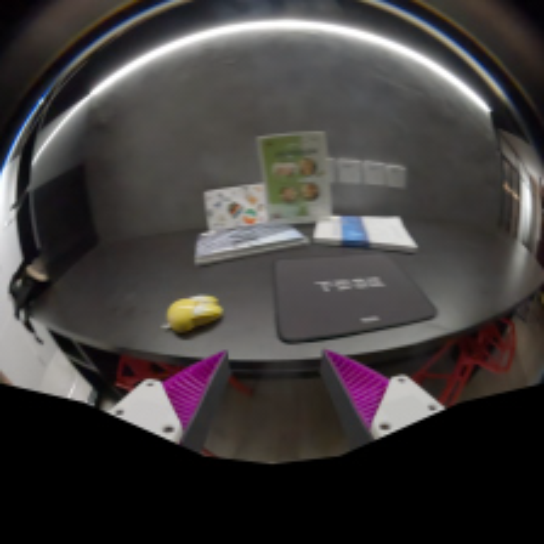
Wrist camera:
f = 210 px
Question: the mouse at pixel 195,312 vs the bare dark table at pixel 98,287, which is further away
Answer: the bare dark table

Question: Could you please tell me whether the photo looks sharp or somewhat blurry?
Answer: Somewhat blurry

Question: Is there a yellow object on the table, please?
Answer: Yes, there is

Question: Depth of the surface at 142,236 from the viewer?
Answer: around 0.800 metres

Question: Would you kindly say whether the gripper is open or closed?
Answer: Open

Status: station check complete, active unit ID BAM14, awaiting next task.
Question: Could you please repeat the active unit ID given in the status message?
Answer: BAM14

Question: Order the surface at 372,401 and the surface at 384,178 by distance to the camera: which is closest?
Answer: the surface at 372,401

